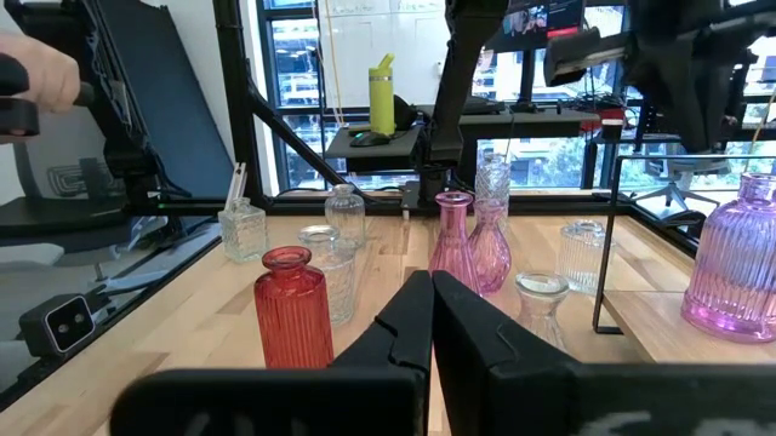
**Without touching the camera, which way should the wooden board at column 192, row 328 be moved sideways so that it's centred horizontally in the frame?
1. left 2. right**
2

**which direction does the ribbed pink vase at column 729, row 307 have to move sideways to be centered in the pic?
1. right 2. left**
2

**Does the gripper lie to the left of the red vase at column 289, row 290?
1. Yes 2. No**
2

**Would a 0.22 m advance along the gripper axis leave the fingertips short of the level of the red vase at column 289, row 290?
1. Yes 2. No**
2

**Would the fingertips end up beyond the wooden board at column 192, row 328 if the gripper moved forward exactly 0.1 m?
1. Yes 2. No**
2

